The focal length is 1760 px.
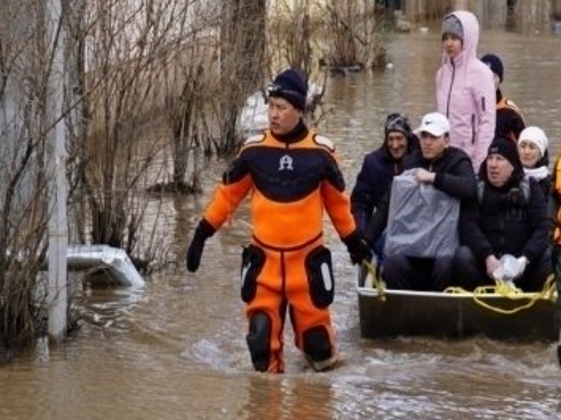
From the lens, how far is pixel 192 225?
13986mm

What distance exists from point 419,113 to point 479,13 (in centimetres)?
3531

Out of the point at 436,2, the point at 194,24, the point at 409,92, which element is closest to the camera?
the point at 194,24

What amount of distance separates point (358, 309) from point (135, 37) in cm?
273

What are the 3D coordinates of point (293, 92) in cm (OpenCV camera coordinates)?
(7, -58, 871)

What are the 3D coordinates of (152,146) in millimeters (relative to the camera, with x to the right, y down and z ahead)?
(-907, -451, 12583)

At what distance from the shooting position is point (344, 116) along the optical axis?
23.1m

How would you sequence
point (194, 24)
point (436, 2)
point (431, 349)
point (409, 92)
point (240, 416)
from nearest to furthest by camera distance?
1. point (240, 416)
2. point (431, 349)
3. point (194, 24)
4. point (409, 92)
5. point (436, 2)

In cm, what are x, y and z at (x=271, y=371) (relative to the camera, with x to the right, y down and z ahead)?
(-5, 84, 912)

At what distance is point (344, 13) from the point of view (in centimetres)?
2934

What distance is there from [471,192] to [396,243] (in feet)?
1.78

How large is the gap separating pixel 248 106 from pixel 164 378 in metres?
10.2

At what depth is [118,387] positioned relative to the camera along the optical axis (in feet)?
29.0

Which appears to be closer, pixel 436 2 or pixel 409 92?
pixel 409 92

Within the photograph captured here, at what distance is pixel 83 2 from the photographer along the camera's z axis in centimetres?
987

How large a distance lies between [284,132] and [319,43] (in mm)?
20139

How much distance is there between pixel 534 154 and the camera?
1025 cm

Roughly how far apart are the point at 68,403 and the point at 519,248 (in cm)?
309

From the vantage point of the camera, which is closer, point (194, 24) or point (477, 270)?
point (477, 270)

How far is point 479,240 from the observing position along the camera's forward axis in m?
10.1

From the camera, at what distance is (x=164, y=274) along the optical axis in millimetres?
11972

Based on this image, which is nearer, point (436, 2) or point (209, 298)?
point (209, 298)

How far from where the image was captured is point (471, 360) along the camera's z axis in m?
9.63
